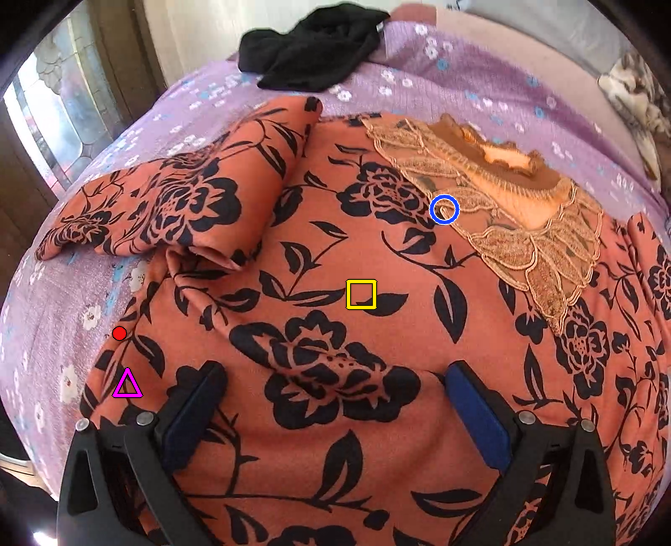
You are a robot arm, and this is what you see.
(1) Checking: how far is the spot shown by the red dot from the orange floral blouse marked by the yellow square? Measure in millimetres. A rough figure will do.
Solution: about 139 mm
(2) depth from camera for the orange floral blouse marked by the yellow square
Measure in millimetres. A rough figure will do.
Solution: about 122 mm
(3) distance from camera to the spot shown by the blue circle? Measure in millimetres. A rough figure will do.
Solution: about 154 mm
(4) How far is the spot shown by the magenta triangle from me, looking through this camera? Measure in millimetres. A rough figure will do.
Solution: about 94 mm
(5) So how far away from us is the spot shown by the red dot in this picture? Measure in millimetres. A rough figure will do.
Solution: about 108 mm
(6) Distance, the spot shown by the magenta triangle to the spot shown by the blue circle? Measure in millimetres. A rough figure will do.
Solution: about 215 mm
